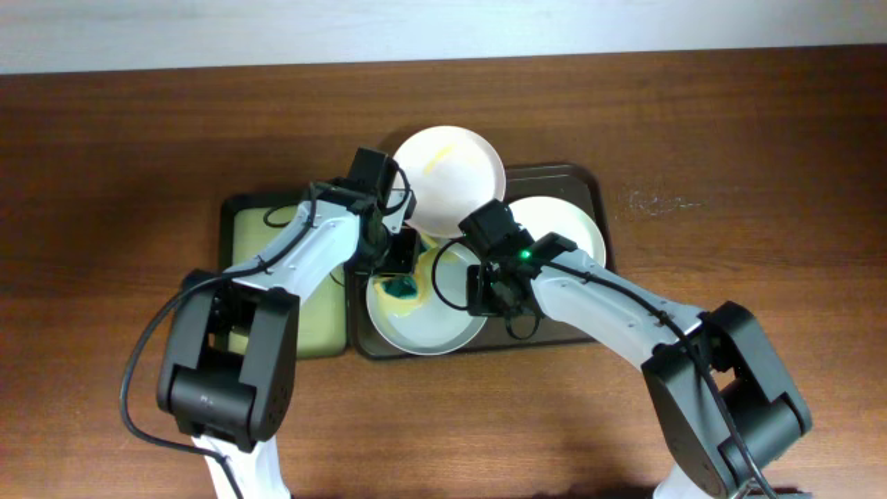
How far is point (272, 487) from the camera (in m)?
0.640
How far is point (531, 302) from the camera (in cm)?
66.2
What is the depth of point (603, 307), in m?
0.549
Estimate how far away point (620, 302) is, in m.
0.542
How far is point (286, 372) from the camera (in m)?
0.514
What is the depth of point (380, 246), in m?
0.798
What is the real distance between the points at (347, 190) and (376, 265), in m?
0.156
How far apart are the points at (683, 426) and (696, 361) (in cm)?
6.0
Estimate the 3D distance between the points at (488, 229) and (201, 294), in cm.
32.9
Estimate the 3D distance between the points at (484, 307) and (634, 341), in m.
0.330
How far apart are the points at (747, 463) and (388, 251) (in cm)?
49.1
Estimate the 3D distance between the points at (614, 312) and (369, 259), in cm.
36.1
